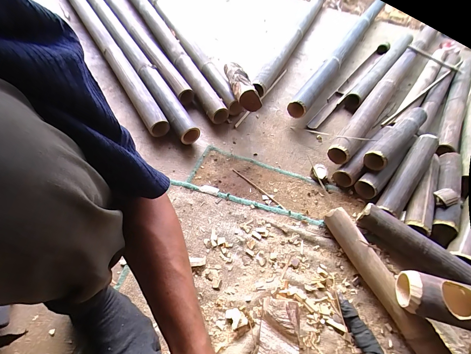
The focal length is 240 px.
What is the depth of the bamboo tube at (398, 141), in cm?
65.9
